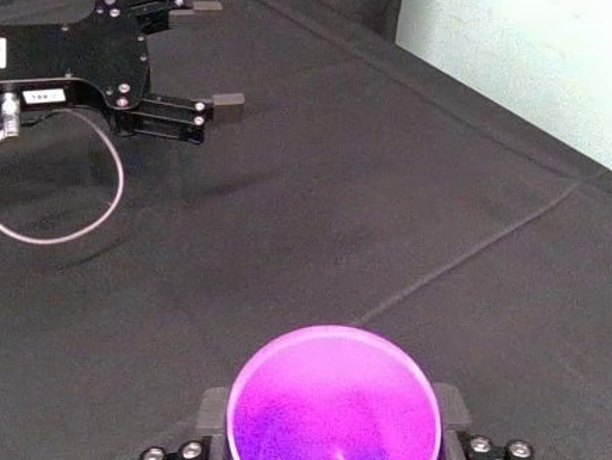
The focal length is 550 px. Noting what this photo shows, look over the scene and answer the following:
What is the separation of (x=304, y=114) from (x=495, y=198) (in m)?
0.184

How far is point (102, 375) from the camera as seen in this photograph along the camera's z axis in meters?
0.304

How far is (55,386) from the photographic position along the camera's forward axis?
0.298 meters

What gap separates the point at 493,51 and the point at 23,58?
706 mm

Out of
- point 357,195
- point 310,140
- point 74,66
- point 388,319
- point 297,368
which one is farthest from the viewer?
point 310,140

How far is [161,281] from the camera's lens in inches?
13.94

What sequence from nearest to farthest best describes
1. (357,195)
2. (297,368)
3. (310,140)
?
(297,368) → (357,195) → (310,140)

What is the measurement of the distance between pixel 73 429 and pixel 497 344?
241 millimetres

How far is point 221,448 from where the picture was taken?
15.6 cm

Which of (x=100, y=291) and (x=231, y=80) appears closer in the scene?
(x=100, y=291)

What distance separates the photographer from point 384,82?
54.8 cm

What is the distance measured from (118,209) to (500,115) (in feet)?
1.132

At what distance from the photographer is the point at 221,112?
320 mm

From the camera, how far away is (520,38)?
0.782m

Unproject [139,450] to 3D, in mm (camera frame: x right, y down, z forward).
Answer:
(-84, 111, 274)

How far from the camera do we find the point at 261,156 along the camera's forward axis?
453mm

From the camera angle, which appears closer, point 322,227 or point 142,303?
point 142,303

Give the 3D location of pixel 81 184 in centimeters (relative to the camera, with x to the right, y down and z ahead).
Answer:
(-17.3, -3.5, 42.0)

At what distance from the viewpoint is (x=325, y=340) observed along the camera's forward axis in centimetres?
17.8

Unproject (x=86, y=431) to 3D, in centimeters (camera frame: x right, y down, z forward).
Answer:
(-11.3, 10.4, 28.0)

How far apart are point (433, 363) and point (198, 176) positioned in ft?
0.750

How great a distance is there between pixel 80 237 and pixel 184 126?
0.127 metres

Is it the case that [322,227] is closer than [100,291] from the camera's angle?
No
